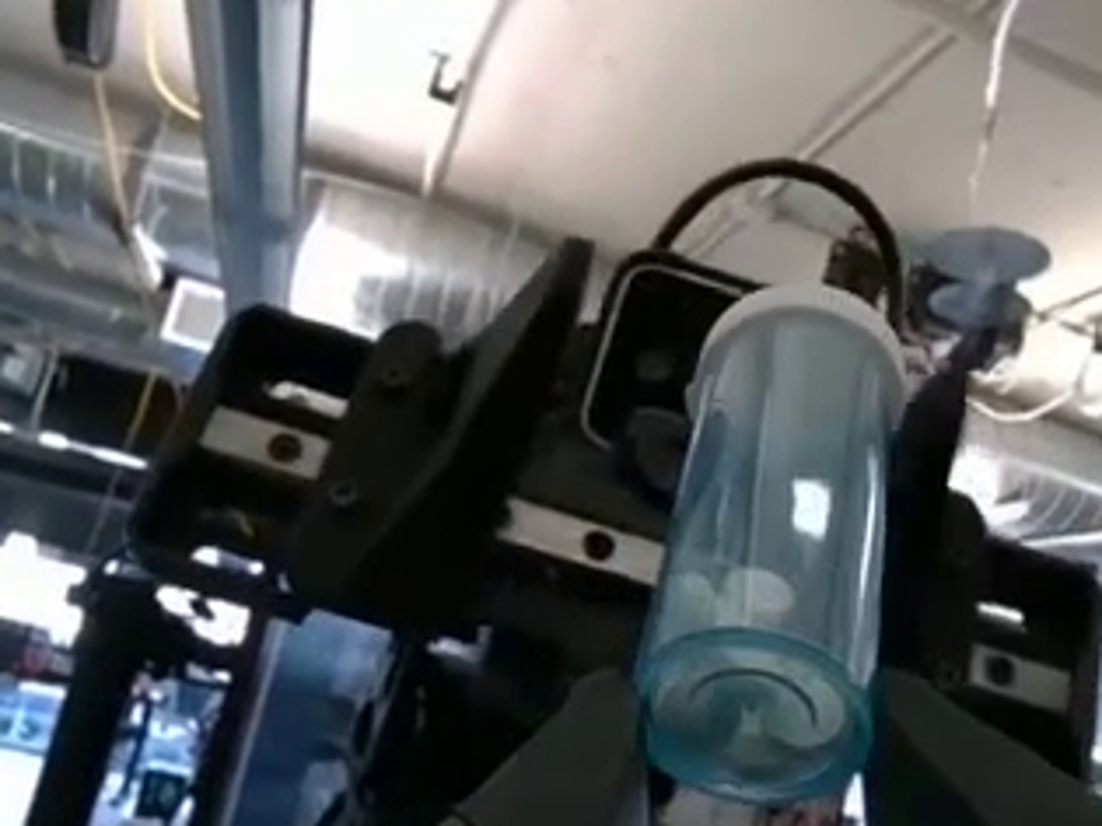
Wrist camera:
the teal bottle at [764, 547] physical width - 22 mm
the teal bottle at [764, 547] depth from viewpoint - 108 mm
